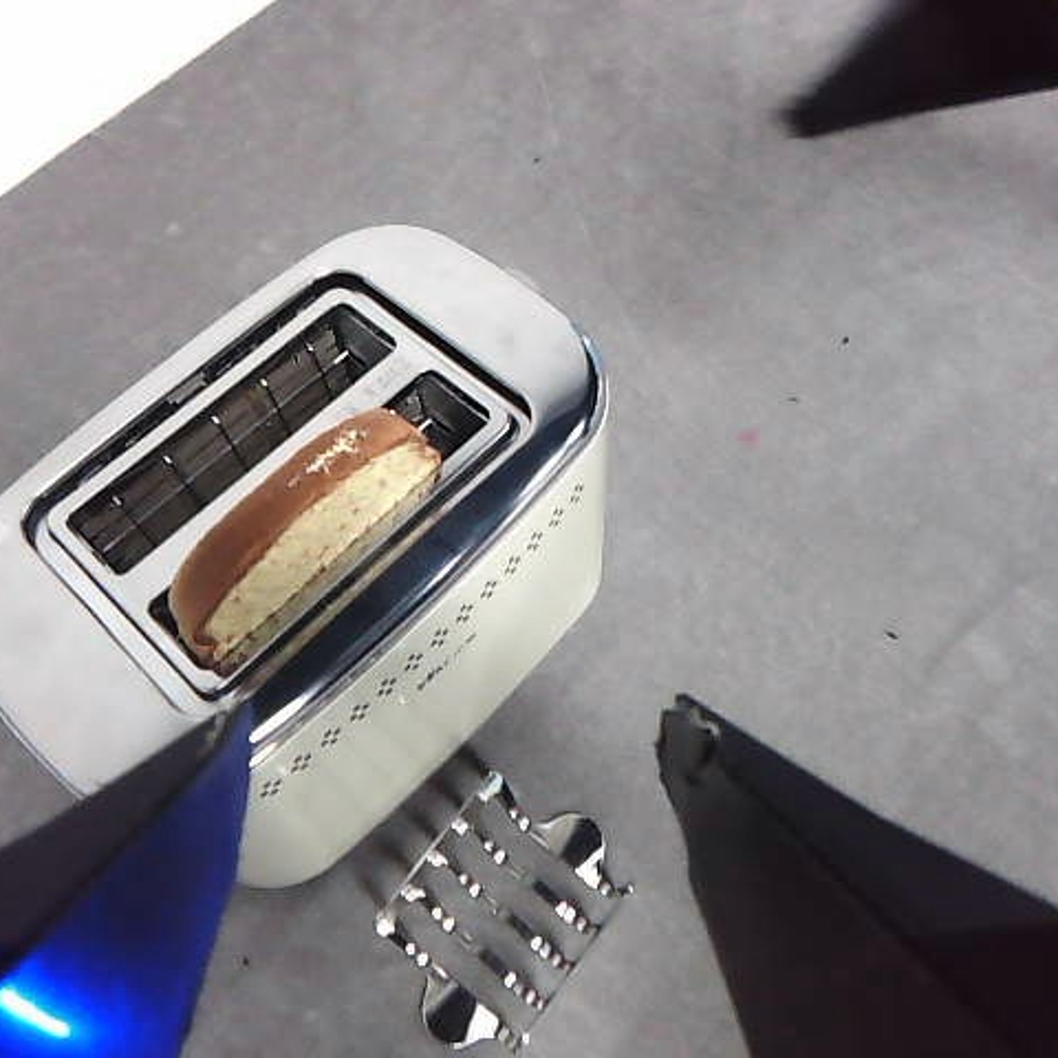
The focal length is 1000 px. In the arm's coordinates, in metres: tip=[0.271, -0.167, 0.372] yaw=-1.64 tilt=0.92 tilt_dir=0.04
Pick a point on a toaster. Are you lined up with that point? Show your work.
Toaster: at (439, 644)
Where the gripper would land if lowered vertically: (580, 1024)
Offset right in the image ≈ -0.038 m
Offset up in the image ≈ 0.115 m
Image right, in the arm's axes = (cos(yaw), sin(yaw)) = (cos(-1.64), sin(-1.64)) = (-0.069, -0.998)
Image up, in the arm's axes = (-sin(yaw), cos(yaw)) = (0.998, -0.069)
Move = offset right × image right + offset up × image up = -0.038 × (-0.069, -0.998) + 0.115 × (0.998, -0.069) = (0.117, 0.030) m
Target = tip + move = (0.271, -0.167) + (0.117, 0.030) = (0.388, -0.137) m
Length of the move = √(0.117² + 0.030²) = 0.121 m
Lined up (within 0.02 m)? 0.121 ≥ 0.02, so no
